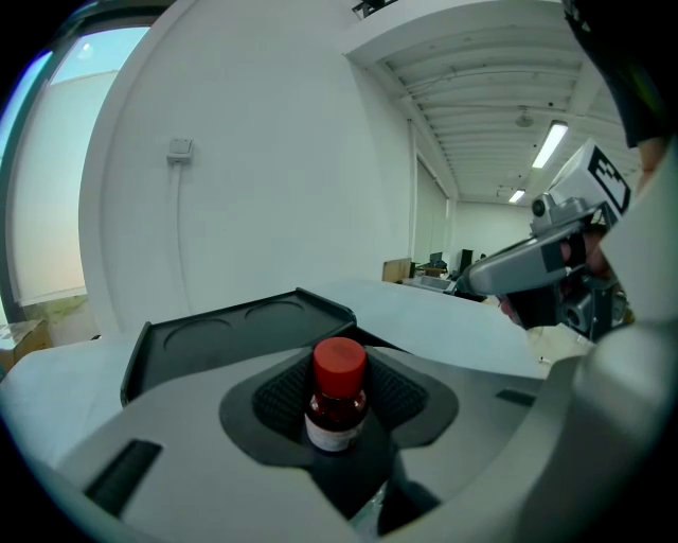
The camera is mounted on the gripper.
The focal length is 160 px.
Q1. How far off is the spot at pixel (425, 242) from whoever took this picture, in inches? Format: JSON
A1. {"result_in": 105.3}

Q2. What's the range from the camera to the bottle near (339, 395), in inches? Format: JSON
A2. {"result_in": 3.6}

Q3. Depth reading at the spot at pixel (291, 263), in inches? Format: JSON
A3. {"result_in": 28.2}

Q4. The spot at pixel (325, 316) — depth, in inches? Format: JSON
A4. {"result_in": 8.4}

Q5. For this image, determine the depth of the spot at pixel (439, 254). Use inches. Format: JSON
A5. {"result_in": 141.5}

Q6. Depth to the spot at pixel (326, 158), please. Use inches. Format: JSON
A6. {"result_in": 29.3}

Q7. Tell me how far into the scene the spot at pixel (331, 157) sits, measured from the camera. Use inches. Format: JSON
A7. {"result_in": 29.9}

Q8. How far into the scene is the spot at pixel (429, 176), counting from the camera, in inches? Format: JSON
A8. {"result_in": 99.4}

